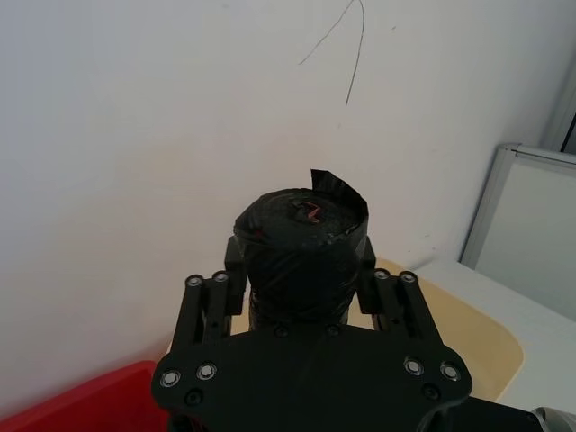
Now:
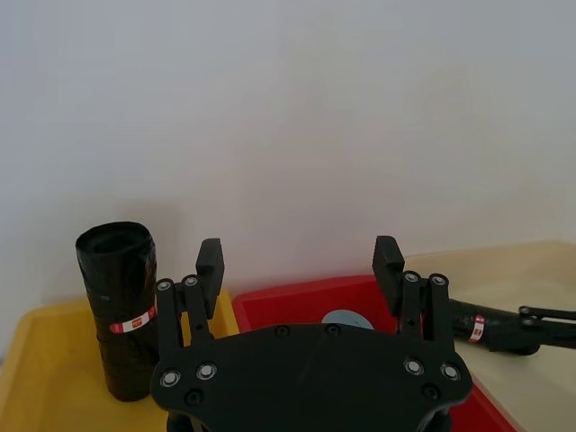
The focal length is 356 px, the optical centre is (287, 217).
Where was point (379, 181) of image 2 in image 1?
[101, 255]
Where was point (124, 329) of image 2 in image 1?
out of view
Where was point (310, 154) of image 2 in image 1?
out of view
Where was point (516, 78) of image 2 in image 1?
[243, 115]
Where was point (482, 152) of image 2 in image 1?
[237, 194]
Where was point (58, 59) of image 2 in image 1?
out of view
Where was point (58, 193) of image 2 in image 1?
out of view
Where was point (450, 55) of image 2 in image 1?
[139, 100]
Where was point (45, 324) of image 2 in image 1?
out of view
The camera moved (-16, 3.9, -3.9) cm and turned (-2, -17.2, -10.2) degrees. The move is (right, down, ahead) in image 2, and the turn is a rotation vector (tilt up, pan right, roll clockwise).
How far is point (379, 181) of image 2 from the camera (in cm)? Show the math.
Match in image 1: (101, 255)
Lens distortion: small
Without the rotation = (101, 255) rotated by (2, 17.2, 10.2) degrees = (219, 218)
Disparity in x = 219 - 379 = -160 px
Pixels from centre = 219 - 287 = -68 px
Depth = (focal length · move right - pixels from centre · move ahead) / disparity = (356 · (-16) - (-68) · (-3.9)) / (-160) = (-5696 - 265.2) / (-160) = -5961.2 / (-160) = 37.3 cm
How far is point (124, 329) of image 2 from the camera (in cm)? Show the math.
Match in image 1: out of view, so can't triangulate
Depth by eye ≈ 27.7 cm
